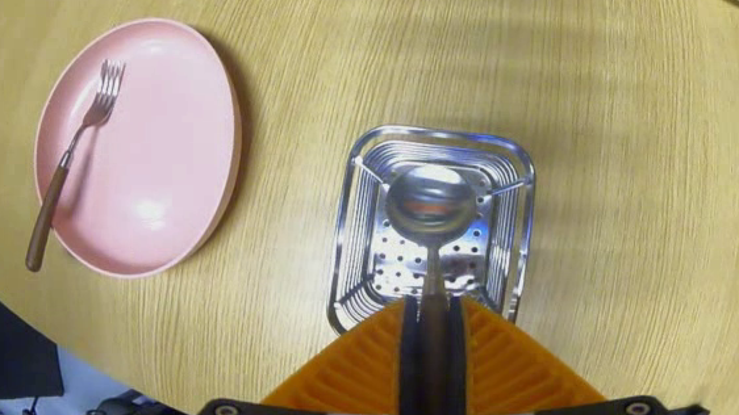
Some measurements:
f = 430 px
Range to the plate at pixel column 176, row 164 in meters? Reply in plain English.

0.280 m or so.

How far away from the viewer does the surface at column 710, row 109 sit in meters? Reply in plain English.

Estimated at 0.223 m.

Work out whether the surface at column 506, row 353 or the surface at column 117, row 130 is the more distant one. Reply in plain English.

the surface at column 117, row 130

